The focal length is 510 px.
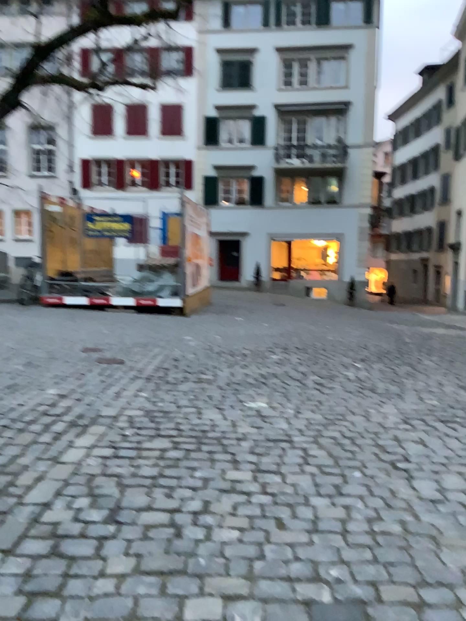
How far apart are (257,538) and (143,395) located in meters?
2.32

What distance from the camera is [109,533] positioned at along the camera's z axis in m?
2.26

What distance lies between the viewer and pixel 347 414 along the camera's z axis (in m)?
4.11

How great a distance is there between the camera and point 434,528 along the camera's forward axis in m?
2.38

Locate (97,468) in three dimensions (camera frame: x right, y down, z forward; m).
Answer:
(-0.78, 0.95, 2.93)

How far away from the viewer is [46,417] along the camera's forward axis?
3.72 m

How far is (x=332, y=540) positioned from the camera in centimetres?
225

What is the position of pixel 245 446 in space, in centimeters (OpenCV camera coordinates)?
(9, 94, 334)

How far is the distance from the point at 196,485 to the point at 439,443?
1.81 meters

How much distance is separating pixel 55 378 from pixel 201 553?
298 cm

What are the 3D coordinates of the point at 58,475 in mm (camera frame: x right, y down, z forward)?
(-964, 954, 2828)

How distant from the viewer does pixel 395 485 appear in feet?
9.35

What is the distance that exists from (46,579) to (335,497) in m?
1.45

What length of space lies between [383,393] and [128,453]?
2.60m

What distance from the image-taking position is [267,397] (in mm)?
4508

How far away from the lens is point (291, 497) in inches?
105

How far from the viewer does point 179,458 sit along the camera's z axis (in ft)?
10.2
